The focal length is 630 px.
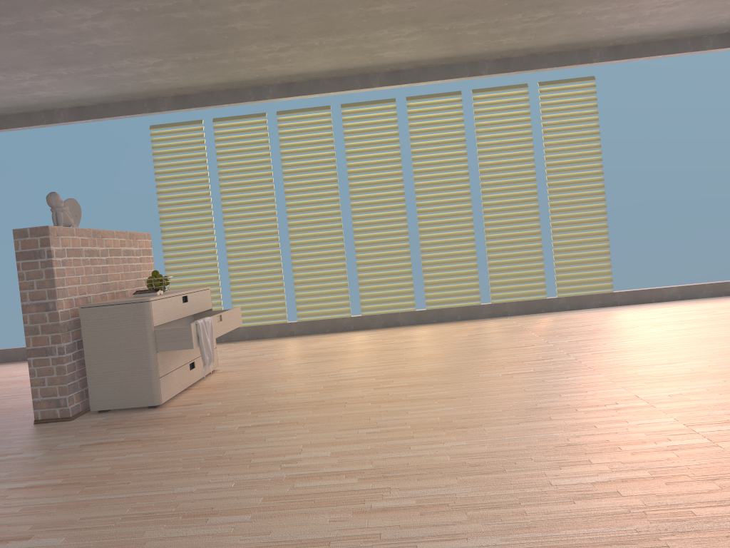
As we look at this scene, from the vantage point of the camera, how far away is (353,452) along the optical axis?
7.84ft

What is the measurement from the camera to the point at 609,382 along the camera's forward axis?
3078 mm

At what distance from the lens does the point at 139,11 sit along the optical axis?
13.6 ft

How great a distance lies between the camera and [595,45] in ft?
19.4

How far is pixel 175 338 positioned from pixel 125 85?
3238 mm

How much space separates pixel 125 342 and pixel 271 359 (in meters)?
1.52

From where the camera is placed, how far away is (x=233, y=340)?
6.29 m

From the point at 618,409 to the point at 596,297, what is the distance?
12.2ft

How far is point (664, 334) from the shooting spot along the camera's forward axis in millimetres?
4285

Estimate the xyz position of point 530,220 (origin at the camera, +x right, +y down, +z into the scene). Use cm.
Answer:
(160, -51, 613)

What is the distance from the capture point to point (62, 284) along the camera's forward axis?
3.47m

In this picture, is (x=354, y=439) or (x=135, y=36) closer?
(x=354, y=439)

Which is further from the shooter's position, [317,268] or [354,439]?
[317,268]

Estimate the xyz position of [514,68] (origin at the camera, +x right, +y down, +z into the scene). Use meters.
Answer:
(1.43, -1.96, 6.05)

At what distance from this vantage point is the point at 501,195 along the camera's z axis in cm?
614

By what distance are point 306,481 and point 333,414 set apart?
2.86 ft

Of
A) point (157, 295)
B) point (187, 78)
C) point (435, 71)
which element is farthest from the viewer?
point (435, 71)

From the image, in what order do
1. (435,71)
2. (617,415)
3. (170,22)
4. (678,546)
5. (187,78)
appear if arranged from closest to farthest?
(678,546) → (617,415) → (170,22) → (187,78) → (435,71)

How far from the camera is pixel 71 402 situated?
344 cm

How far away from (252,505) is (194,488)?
0.31 meters

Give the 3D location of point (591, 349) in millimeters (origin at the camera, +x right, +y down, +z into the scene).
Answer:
(1433, 476, 4002)

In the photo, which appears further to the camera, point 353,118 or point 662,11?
point 353,118

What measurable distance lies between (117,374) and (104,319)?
1.04 feet
